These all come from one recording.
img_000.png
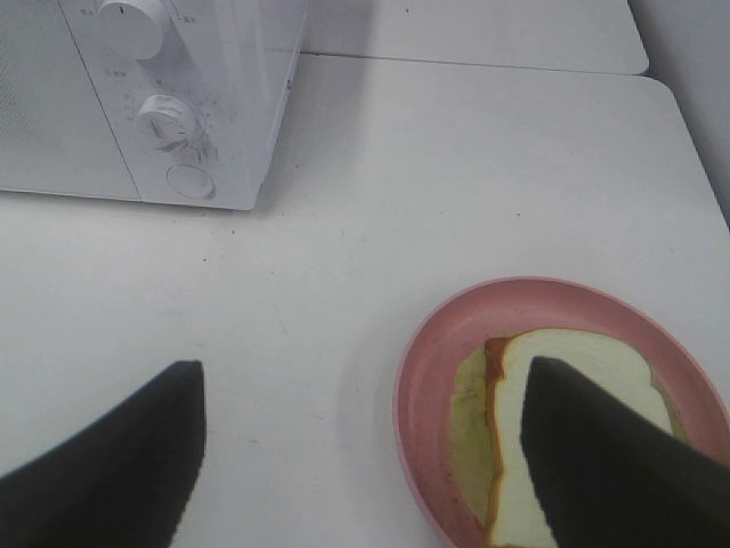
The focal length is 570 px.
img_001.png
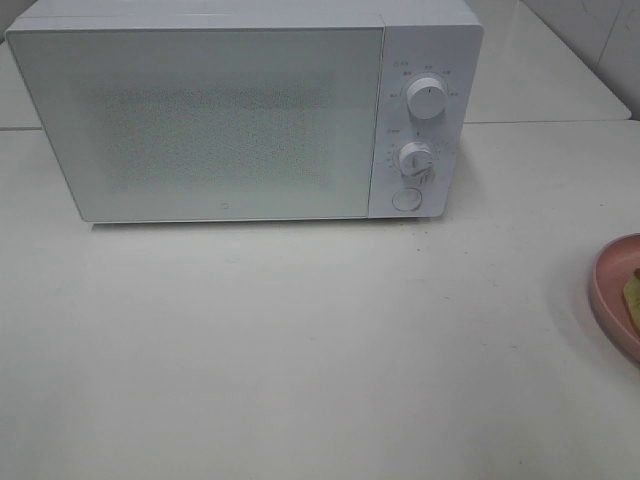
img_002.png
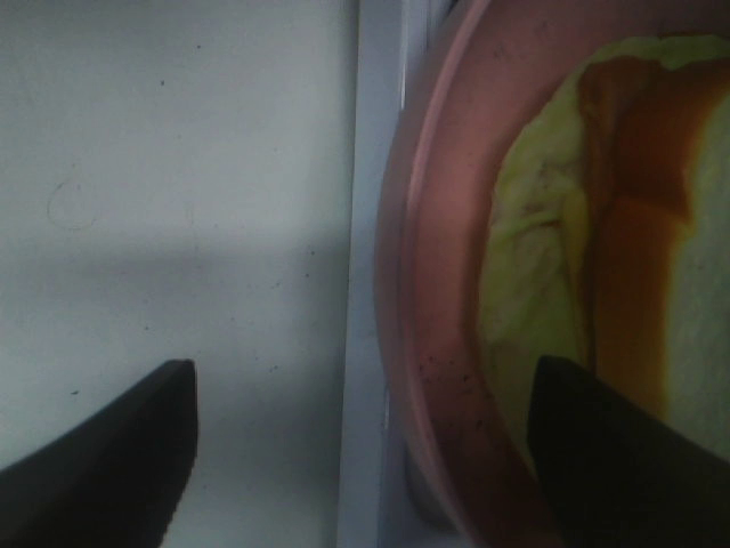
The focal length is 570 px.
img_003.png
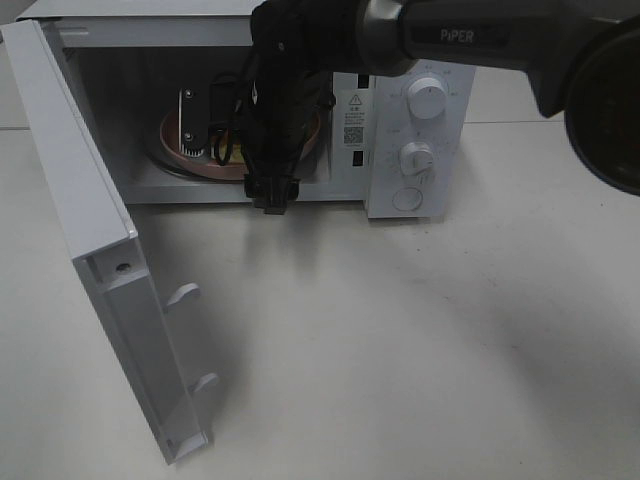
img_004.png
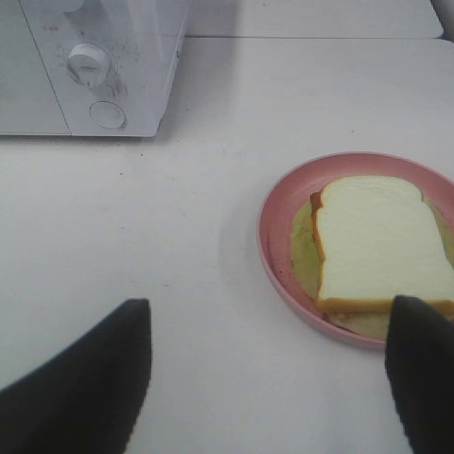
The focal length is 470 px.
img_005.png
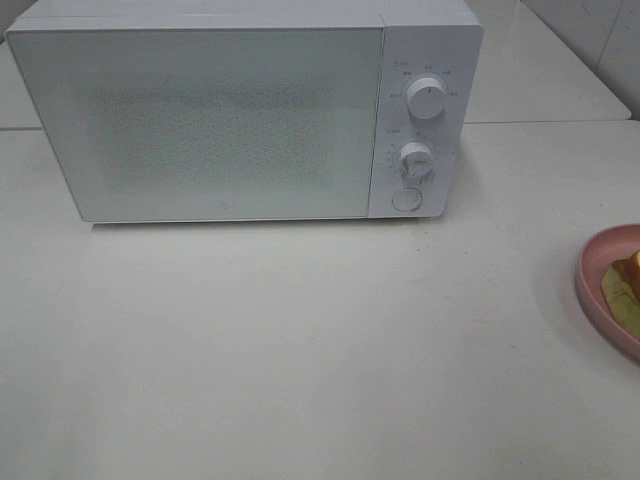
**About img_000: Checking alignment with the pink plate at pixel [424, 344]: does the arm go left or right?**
Right

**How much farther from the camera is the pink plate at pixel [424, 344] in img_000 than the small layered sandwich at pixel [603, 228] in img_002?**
23.4 cm

